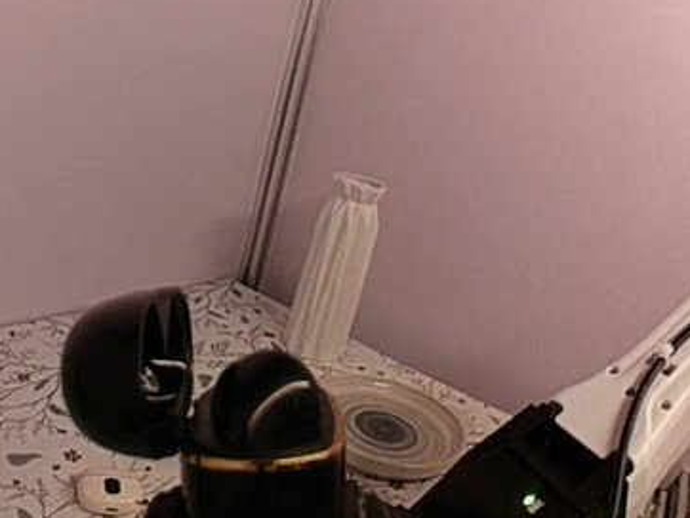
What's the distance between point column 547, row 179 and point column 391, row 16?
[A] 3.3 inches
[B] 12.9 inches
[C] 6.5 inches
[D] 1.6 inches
[B] 12.9 inches

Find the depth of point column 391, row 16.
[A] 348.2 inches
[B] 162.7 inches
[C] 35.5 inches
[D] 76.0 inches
[C] 35.5 inches

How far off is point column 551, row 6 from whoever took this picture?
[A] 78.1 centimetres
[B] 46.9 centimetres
[A] 78.1 centimetres

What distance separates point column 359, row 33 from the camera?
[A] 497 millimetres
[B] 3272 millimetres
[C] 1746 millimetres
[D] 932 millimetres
[D] 932 millimetres

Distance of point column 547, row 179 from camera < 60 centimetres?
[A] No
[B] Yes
[A] No

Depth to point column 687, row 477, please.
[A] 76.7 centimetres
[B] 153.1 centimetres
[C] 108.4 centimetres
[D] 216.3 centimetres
[A] 76.7 centimetres

